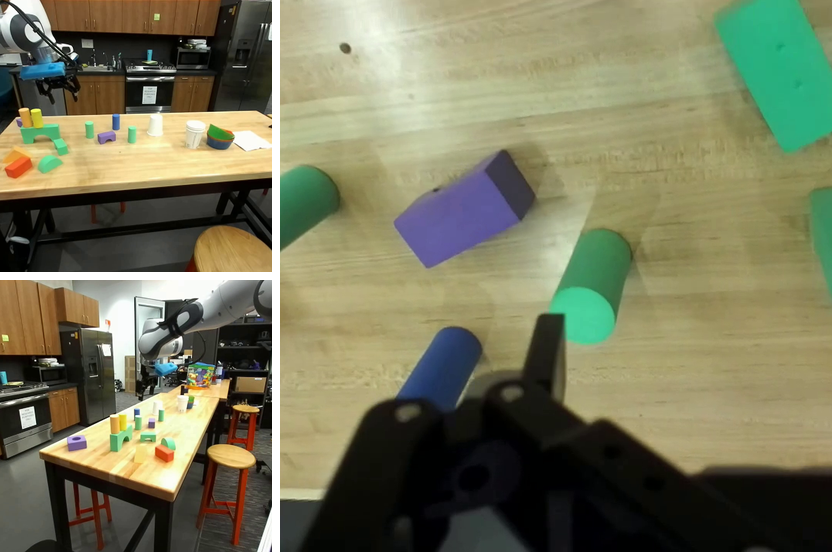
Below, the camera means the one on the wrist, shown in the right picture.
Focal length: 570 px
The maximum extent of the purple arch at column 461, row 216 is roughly 0.08 m.
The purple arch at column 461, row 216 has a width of 0.04 m.
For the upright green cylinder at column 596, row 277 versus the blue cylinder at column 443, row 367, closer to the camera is the upright green cylinder.
